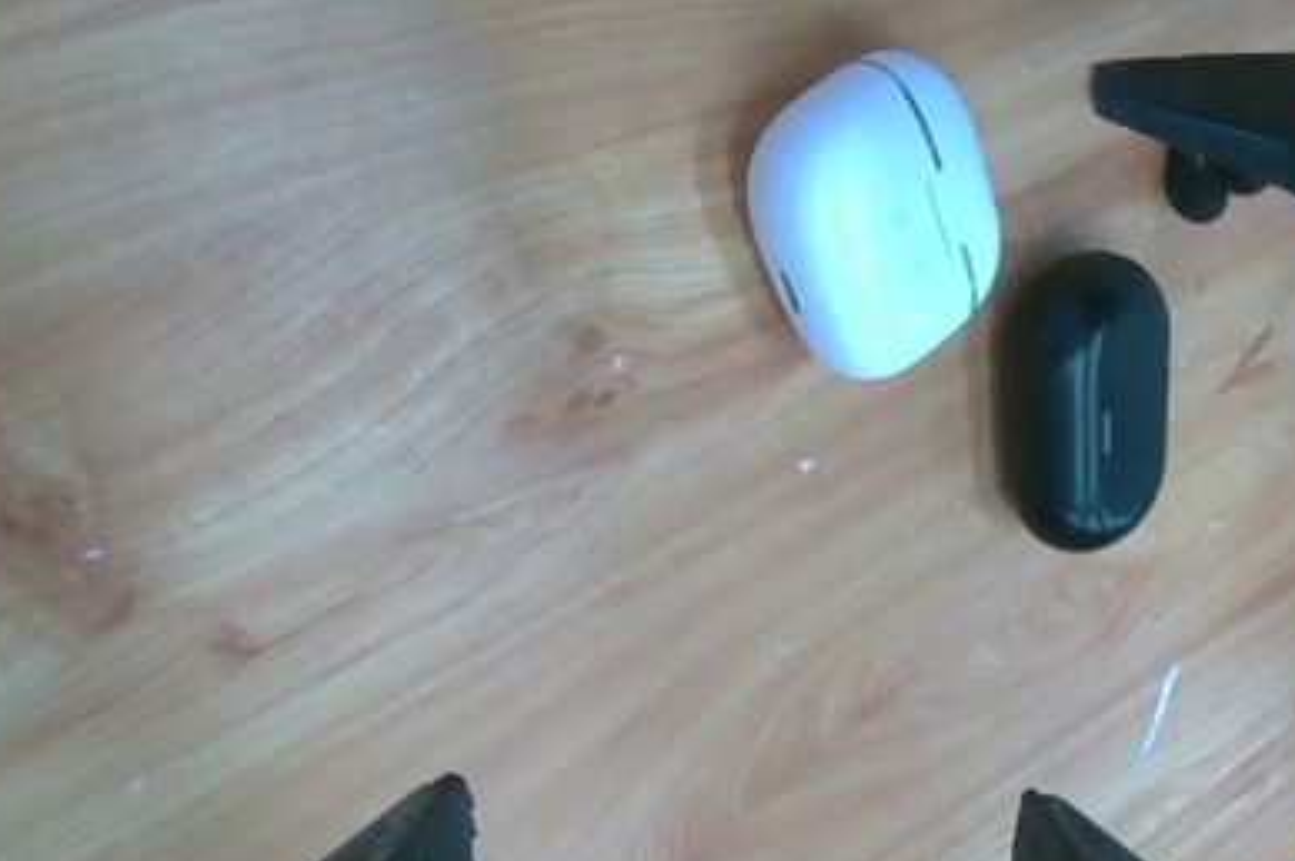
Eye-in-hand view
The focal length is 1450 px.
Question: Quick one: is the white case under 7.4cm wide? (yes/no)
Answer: yes

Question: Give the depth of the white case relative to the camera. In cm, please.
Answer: 24.5

